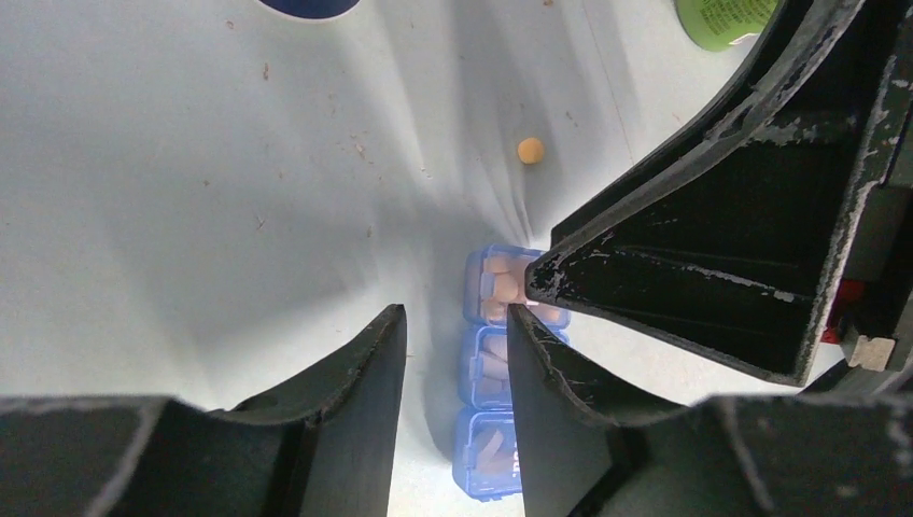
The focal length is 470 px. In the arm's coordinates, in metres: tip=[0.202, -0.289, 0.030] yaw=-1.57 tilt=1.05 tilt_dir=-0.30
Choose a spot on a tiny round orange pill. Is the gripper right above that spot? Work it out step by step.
Tiny round orange pill: pixel (531, 150)
Where the gripper would land: (426, 317)
Gap right in the image ≈ 0.045 m
Gap up in the image ≈ 0.068 m
Image right, in the arm's axes = (cos(yaw), sin(yaw)) = (cos(-1.57), sin(-1.57)) = (0.001, -1.000)
Image up, in the arm's axes = (-sin(yaw), cos(yaw)) = (1.000, 0.001)
Move = gap right × image right + gap up × image up = 0.045 × (0.001, -1.000) + 0.068 × (1.000, 0.001) = (0.068, -0.045) m
Target = tip + move = (0.202, -0.289) + (0.068, -0.045) = (0.270, -0.334) m
Distance to move = √(0.068² + (-0.045)²) = 0.082 m
Lined up (within 0.02 m)? 0.082 ≥ 0.02, so no
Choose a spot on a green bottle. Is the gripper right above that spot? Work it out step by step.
Green bottle: pixel (736, 26)
Where the gripper would land: (426, 317)
Gap right in the image ≈ 0.157 m
Gap up in the image ≈ 0.142 m
Image right, in the arm's axes = (cos(yaw), sin(yaw)) = (cos(-1.57), sin(-1.57)) = (0.001, -1.000)
Image up, in the arm's axes = (-sin(yaw), cos(yaw)) = (1.000, 0.001)
Move = gap right × image right + gap up × image up = 0.157 × (0.001, -1.000) + 0.142 × (1.000, 0.001) = (0.142, -0.157) m
Target = tip + move = (0.202, -0.289) + (0.142, -0.157) = (0.344, -0.446) m
Distance to move = √(0.142² + (-0.157)²) = 0.212 m
Lined up (within 0.02 m)? 0.212 ≥ 0.02, so no
